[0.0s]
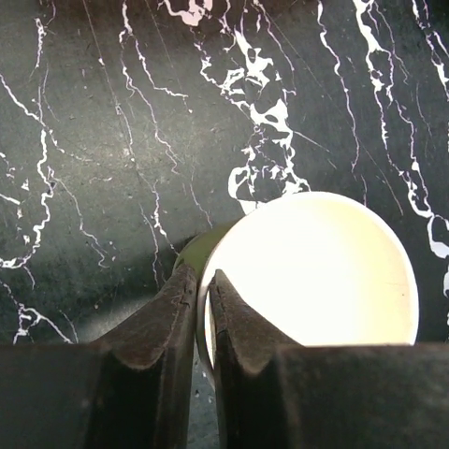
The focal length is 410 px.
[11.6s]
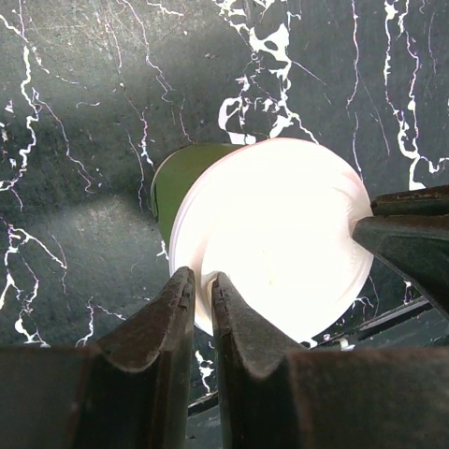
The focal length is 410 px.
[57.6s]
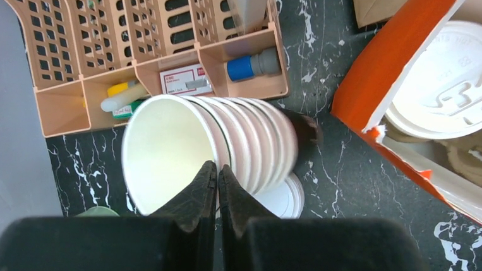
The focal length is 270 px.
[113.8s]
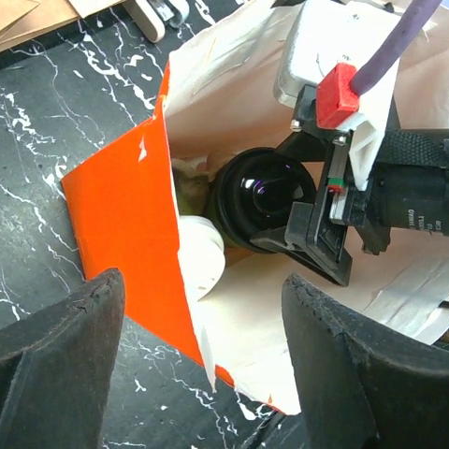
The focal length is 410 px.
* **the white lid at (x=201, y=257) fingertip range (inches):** 6.3
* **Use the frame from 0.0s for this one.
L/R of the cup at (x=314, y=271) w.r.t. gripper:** right
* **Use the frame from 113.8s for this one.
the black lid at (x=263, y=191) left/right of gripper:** right
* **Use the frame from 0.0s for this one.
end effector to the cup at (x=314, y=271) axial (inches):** 0.5
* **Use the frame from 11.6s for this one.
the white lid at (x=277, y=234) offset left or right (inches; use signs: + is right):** 1.1
